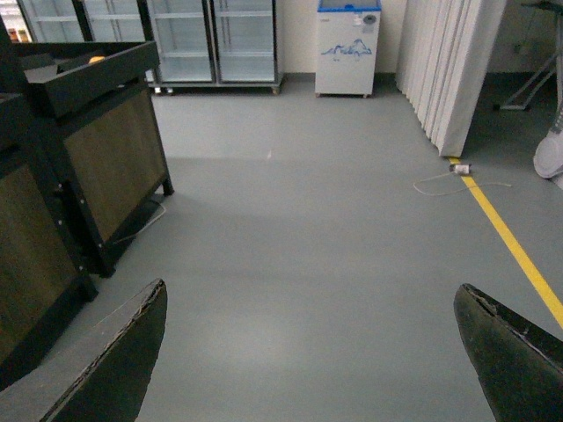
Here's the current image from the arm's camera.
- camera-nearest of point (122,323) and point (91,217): Point (122,323)
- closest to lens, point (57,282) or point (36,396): Point (36,396)
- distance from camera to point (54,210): 103.6 cm
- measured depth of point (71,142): 108.2 cm
